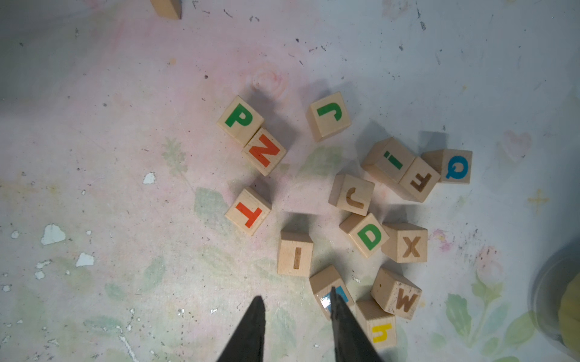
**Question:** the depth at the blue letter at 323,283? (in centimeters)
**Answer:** about 19.2 centimeters

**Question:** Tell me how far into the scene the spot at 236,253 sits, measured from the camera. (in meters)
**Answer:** about 0.206 meters

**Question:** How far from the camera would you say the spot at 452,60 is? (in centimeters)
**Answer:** about 21.6 centimeters

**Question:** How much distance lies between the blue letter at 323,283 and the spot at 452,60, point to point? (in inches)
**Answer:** about 10.0 inches

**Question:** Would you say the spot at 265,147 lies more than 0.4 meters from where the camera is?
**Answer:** no

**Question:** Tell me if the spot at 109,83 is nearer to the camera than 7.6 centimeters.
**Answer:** no

